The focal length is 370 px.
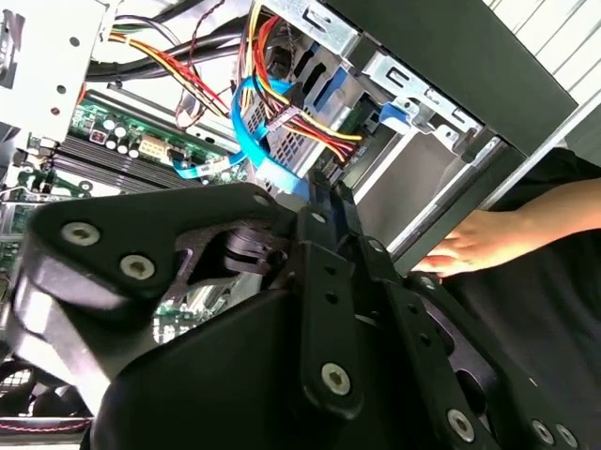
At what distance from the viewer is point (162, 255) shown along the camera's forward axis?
75 millimetres

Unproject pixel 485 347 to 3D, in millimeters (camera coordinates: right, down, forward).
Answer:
(51, 34, 100)

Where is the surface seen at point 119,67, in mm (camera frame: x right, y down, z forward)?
(-118, -102, 241)

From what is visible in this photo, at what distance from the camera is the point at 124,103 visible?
0.986 ft

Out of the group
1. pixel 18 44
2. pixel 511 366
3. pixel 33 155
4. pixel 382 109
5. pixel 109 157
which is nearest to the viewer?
pixel 511 366

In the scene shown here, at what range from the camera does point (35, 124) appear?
0.491ft

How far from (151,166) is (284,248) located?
25.3 cm

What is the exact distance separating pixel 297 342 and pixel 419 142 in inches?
9.55

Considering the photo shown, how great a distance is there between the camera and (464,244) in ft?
1.567

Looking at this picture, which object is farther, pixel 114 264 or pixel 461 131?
pixel 461 131

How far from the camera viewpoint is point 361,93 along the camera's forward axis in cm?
19.7

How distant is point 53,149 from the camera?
288 mm

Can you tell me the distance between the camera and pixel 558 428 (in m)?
0.083

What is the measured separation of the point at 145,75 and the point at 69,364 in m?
0.229

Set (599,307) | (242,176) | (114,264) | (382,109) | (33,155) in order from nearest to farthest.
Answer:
(114,264)
(382,109)
(33,155)
(242,176)
(599,307)

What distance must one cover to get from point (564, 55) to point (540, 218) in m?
0.210

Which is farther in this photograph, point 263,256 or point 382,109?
point 382,109

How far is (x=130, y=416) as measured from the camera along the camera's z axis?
0.171 feet

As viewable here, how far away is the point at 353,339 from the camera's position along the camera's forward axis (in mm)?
76

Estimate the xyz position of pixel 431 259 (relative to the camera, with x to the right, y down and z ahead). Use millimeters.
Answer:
(175, 48, 492)

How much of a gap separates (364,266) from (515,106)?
13.9cm

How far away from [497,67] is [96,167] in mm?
303
